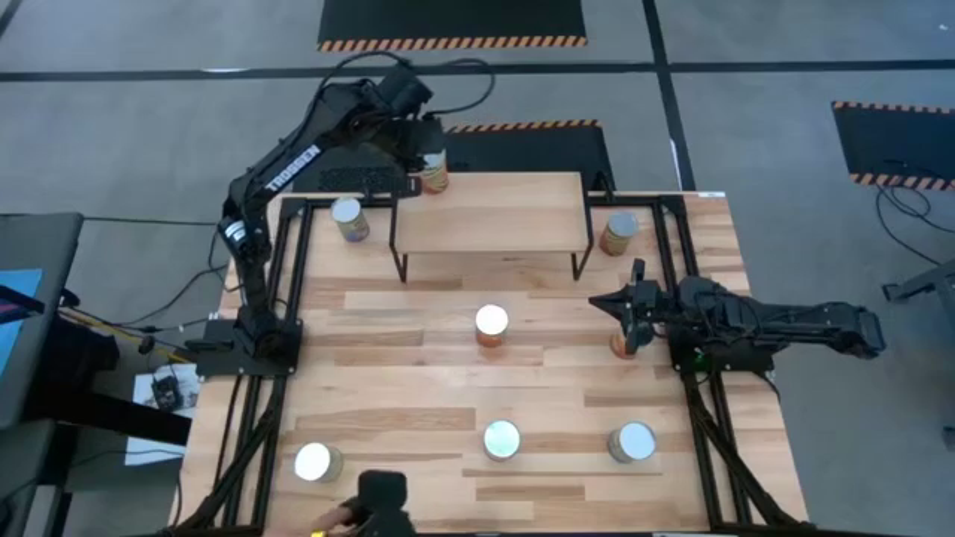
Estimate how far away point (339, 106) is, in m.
0.648
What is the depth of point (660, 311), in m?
0.825
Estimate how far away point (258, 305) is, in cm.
85.4
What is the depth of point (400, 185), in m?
0.815
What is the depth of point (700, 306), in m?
0.788
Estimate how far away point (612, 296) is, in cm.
91.6
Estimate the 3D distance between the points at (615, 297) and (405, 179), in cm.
45.3
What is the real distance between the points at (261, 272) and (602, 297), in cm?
61.7
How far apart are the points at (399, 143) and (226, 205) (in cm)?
27.6
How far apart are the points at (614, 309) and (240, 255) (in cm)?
64.9
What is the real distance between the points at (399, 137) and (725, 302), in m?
0.642
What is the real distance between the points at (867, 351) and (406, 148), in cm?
87.5
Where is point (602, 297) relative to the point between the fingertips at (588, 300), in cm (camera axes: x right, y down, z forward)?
2.3, -0.7, -1.3
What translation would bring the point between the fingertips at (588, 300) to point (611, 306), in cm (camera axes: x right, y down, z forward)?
3.6, 1.0, -2.8
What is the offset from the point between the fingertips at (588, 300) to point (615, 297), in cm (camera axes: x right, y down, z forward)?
4.7, -0.7, -1.9
